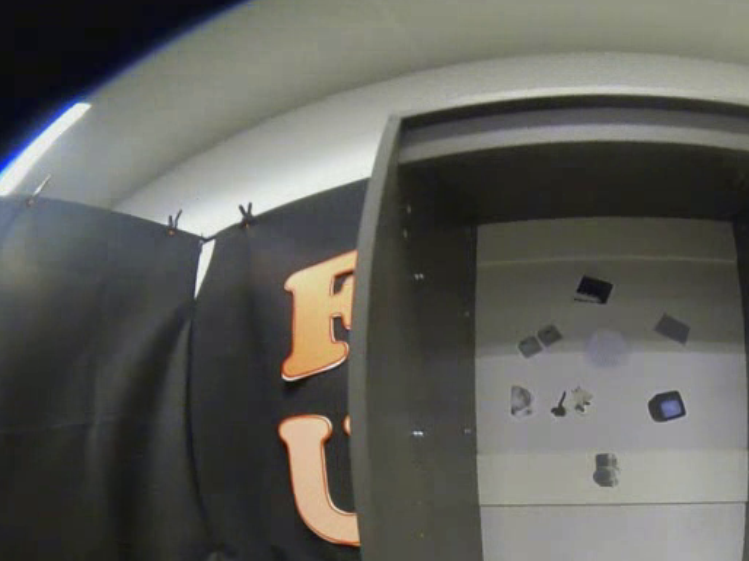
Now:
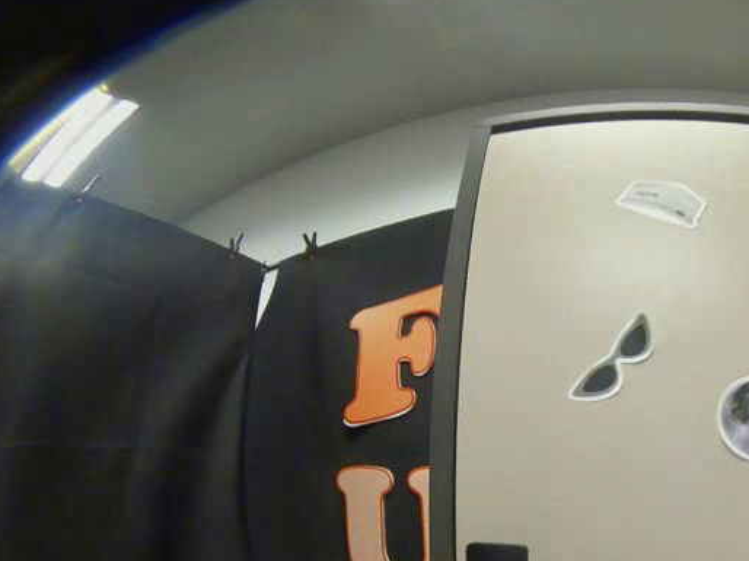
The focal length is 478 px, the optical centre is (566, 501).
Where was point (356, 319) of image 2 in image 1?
[290, 281]
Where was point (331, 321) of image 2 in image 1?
[267, 284]
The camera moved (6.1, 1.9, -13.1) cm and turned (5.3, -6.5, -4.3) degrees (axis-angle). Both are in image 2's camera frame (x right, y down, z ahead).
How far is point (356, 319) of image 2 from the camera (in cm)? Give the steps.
Match in image 1: (290, 281)
Lens distortion: too large to triangulate
Depth ≈ 76.1 cm
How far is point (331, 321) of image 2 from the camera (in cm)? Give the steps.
Match in image 1: (267, 284)
Lens distortion: too large to triangulate
Depth ≈ 78.0 cm
